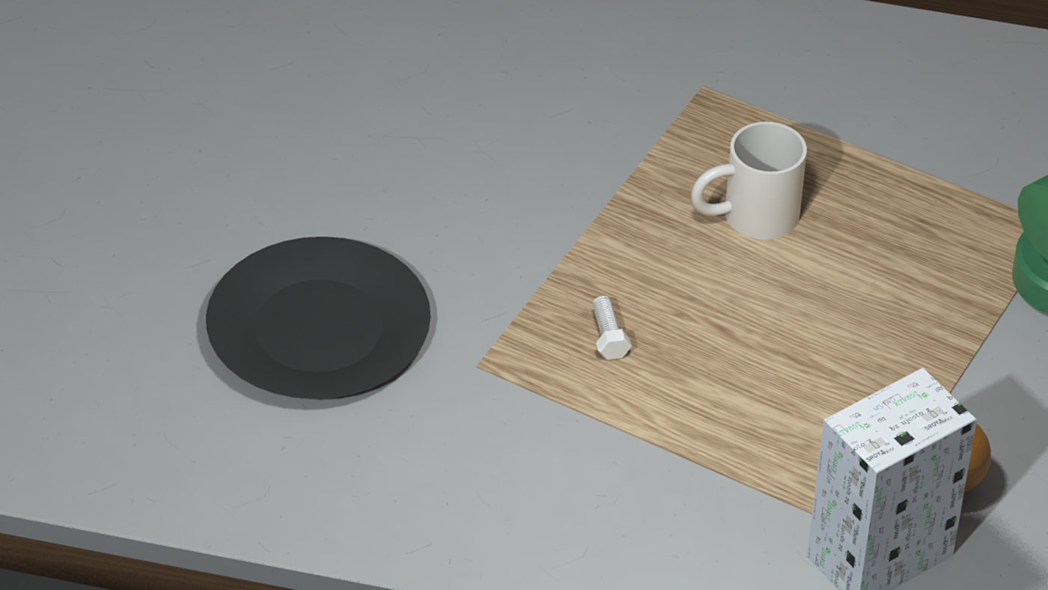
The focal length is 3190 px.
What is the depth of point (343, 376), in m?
2.64
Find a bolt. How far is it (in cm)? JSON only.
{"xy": [609, 331], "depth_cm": 265.5}
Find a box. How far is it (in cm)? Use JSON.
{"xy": [890, 484], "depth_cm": 239.6}
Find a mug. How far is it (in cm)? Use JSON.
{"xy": [759, 181], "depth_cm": 272.0}
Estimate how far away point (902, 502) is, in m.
2.42
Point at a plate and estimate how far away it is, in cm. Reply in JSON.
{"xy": [318, 317], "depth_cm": 269.2}
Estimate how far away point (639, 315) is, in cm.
270.2
